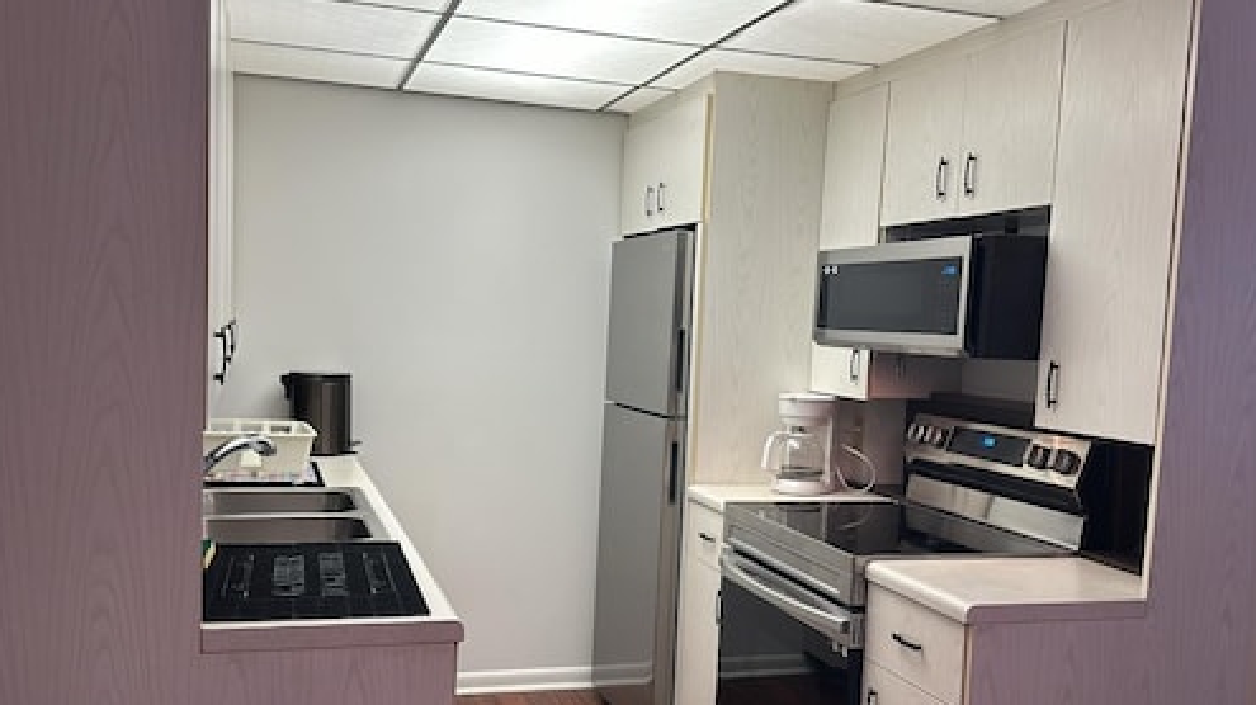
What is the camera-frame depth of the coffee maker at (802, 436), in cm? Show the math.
Edges: (798, 391), (798, 495)
Physical size across the view ≈ 30.8 cm
Size in the image = 495 - 391 = 104 px
Focal length ≈ 1240 px
Distance = focal length × physical size / size in the image = 1240 × 30.8 / 104 = 367.2 cm
